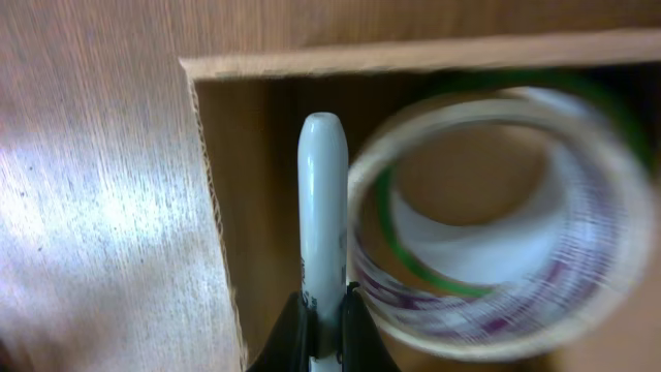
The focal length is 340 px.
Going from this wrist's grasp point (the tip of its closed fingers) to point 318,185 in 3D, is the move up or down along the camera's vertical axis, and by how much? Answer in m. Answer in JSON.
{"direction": "up", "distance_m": 0.035}

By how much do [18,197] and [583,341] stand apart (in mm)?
358

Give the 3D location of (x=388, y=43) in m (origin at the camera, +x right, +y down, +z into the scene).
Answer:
(0.028, -0.064, 0.152)

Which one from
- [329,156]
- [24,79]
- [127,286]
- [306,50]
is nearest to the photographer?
[329,156]

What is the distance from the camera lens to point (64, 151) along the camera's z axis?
0.196 m

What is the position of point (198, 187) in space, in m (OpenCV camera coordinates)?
(-0.074, 0.002, 0.192)

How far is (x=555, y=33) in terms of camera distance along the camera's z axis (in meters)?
0.141

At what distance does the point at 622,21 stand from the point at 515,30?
0.041m

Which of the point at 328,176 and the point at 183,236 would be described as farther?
the point at 183,236

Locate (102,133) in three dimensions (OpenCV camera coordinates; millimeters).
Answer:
(-127, -29, 188)

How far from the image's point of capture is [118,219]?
0.208 meters

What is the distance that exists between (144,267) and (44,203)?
74 millimetres

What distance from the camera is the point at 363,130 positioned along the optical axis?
164 millimetres

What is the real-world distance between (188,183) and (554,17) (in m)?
0.195

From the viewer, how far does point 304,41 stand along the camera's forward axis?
0.512ft

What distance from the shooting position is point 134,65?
6.74 inches

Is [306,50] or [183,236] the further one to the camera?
[183,236]

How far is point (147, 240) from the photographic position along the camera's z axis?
0.692 ft

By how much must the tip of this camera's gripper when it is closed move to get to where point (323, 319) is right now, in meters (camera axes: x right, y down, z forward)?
(-0.001, -0.001, -0.012)

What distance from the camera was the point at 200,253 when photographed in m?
0.209

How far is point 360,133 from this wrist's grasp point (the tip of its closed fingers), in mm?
94

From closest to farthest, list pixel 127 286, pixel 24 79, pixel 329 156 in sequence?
pixel 329 156 → pixel 24 79 → pixel 127 286

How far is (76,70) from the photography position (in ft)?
0.580

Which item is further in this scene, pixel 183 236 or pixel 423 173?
pixel 183 236

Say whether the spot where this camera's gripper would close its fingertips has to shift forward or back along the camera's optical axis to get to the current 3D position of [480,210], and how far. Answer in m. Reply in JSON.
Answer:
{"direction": "forward", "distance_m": 0.071}

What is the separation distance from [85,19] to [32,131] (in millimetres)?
78

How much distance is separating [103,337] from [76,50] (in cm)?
20.4
